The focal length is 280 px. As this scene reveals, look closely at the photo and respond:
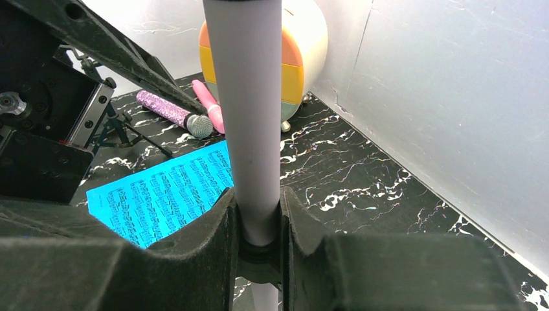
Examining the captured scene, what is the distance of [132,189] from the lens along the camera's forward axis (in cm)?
52.6

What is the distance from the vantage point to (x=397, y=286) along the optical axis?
3.0 cm

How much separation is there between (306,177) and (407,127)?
8.74 inches

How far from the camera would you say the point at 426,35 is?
0.46m

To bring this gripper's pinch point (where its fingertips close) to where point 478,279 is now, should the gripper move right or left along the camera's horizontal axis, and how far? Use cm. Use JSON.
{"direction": "right", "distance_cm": 3.0}

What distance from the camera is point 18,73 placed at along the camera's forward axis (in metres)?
0.15

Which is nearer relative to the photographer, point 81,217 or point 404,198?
point 81,217

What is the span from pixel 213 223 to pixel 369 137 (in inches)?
23.21

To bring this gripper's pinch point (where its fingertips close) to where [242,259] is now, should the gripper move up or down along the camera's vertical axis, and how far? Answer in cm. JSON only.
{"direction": "down", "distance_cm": 2.8}

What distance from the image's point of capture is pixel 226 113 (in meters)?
0.09

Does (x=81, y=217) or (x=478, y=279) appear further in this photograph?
(x=81, y=217)

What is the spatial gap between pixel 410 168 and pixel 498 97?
0.20m

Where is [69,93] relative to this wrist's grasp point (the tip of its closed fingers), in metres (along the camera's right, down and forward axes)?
(-0.129, -0.061, 0.036)

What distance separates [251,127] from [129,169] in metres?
0.56

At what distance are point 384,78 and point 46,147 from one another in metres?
0.55

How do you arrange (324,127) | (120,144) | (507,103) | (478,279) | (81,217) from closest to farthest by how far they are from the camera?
(478,279)
(81,217)
(507,103)
(120,144)
(324,127)

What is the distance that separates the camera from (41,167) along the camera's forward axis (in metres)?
0.18

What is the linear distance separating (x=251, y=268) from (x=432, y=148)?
0.50 m

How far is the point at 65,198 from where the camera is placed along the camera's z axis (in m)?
0.19

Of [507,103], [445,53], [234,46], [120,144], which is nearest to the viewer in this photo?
[234,46]

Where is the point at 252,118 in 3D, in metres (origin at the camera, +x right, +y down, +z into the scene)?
(-0.007, -0.012, 0.084)

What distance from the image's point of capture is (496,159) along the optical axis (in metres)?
0.43

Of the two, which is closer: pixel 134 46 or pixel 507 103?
pixel 134 46

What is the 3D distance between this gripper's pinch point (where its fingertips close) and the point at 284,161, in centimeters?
42.9

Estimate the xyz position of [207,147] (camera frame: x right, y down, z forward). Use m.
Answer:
(-0.145, -0.024, 0.605)

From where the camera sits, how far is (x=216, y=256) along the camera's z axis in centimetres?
8.3

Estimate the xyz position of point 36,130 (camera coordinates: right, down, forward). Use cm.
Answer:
(-15.2, -1.8, 17.6)
